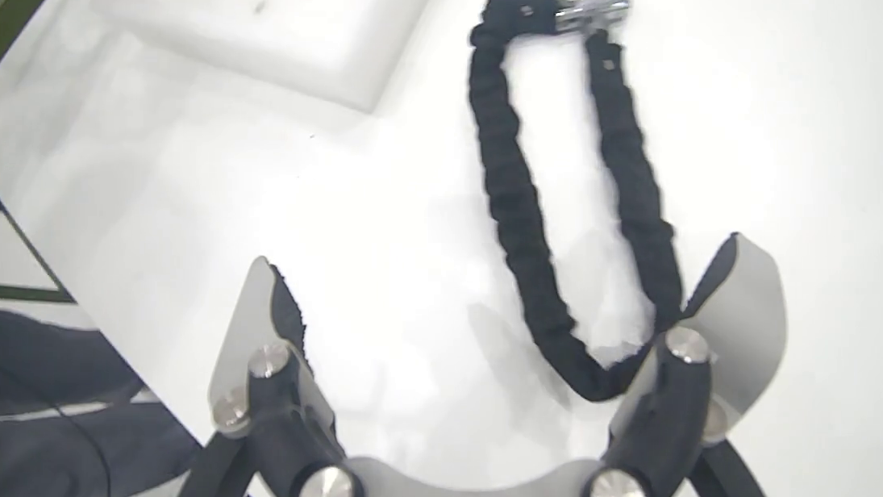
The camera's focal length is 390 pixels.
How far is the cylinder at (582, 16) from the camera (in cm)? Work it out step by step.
Physical span ≈ 5.2 cm
Opposite edges: (555, 22), (632, 5)
Apparent span = √((632 - 555)² + (22 - 5)²) = 79 px
Distance from the camera = focal length × physical span / apparent span = 390 × 5.2 / 79 = 25.7 cm
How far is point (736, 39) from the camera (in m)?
0.251
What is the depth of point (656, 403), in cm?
7.4
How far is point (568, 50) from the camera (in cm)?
26.7
